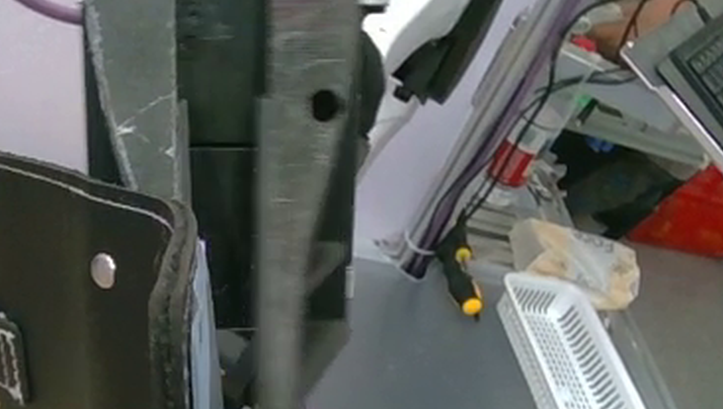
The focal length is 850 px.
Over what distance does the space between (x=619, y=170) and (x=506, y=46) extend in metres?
0.831

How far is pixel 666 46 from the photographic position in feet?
2.366

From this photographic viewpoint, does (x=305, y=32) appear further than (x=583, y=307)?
No

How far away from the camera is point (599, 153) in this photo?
1.528 meters

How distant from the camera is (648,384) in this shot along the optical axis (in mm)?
975

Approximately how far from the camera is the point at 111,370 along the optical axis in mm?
144

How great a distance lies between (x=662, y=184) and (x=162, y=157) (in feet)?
5.549

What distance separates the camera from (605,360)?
0.935m

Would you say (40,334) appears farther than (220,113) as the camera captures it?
No

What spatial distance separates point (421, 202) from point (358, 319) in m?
0.160

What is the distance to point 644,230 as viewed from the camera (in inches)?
119.61

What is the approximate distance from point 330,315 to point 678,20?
63.8 centimetres

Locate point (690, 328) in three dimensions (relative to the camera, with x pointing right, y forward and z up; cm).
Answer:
(99.9, 274.3, -39.1)

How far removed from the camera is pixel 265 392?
0.159 metres

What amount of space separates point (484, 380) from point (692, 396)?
71.33 inches

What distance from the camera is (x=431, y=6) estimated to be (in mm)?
484

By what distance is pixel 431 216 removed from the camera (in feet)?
3.147

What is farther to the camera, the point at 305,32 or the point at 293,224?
the point at 305,32

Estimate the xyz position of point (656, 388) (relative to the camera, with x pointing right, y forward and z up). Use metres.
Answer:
(0.326, 0.984, -0.208)

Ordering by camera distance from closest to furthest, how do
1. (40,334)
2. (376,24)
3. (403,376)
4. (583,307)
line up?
(40,334) < (376,24) < (403,376) < (583,307)

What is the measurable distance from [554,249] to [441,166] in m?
0.196

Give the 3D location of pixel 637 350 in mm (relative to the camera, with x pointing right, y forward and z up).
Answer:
(311, 1011, -170)

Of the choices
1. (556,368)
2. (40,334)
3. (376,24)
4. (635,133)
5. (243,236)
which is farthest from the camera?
(635,133)
